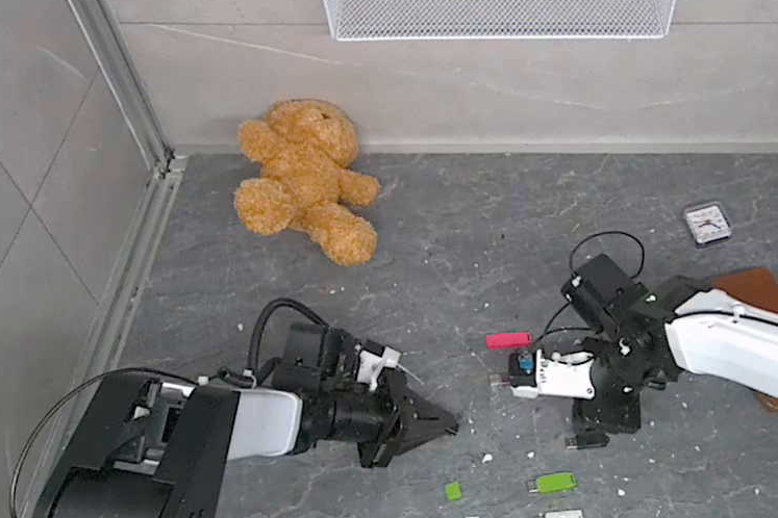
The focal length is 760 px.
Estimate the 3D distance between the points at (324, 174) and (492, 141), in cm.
29.7
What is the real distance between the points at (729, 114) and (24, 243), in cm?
100.9
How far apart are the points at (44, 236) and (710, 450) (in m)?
0.87
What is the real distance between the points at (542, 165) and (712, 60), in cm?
30.3
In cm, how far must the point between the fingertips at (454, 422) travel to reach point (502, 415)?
7.1
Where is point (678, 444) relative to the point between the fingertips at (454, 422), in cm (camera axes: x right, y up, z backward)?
27.0, -3.3, -2.3
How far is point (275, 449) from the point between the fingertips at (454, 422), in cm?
27.7
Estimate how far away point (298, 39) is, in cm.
109.8
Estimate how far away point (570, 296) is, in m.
0.78
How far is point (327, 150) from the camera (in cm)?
113.8
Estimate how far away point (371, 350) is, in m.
0.92
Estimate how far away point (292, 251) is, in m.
1.10
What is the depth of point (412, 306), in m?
1.05
